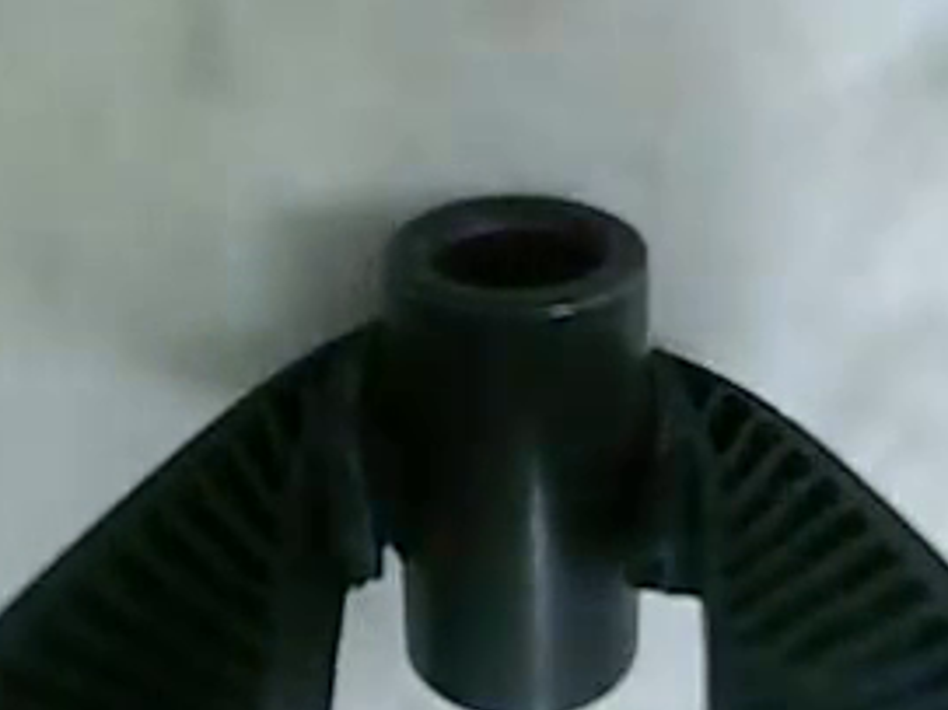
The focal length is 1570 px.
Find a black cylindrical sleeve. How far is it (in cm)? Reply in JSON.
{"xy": [515, 501], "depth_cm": 12.2}
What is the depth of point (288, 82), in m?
0.13
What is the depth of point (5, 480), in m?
0.14
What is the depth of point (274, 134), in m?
0.13
